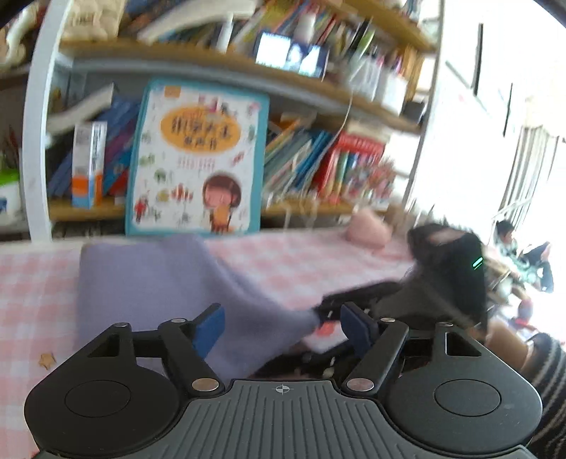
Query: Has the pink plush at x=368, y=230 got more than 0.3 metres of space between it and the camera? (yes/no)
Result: yes
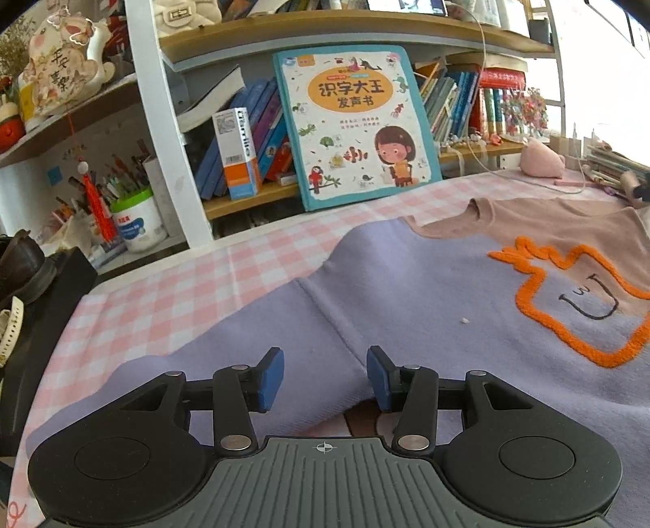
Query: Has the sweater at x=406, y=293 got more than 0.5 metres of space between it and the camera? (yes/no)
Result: no
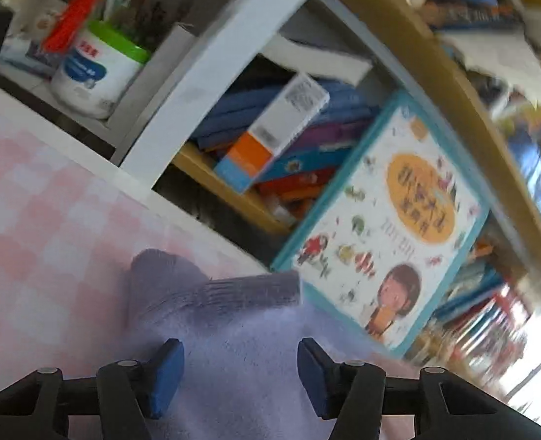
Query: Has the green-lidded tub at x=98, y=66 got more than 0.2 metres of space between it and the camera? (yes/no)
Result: yes
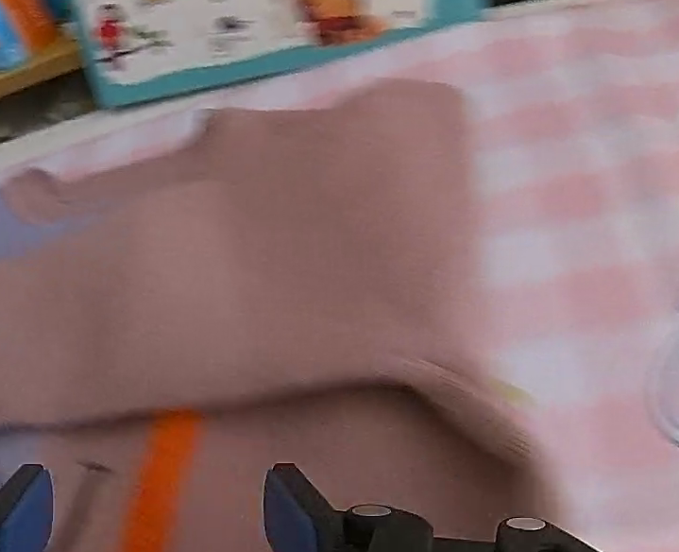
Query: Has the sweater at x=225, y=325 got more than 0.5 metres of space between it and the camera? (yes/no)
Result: no
